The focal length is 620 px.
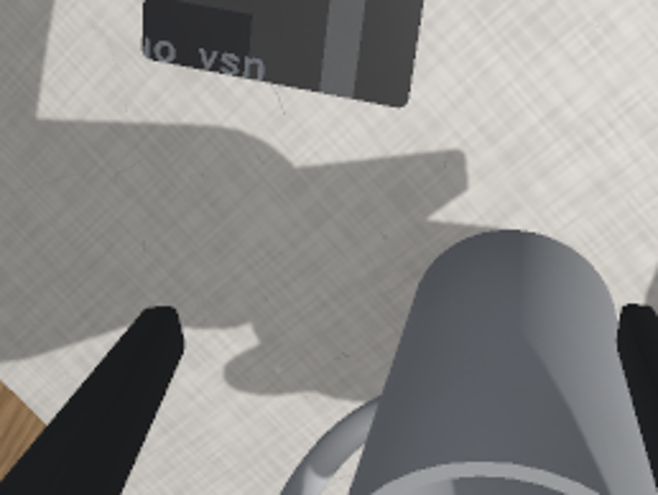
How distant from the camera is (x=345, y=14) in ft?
0.579

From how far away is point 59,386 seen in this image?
0.275 meters

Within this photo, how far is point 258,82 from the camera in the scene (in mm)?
196

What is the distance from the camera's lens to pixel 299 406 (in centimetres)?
24.6

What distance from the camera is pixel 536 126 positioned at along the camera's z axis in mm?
174

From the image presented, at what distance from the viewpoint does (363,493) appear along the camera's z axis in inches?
5.02
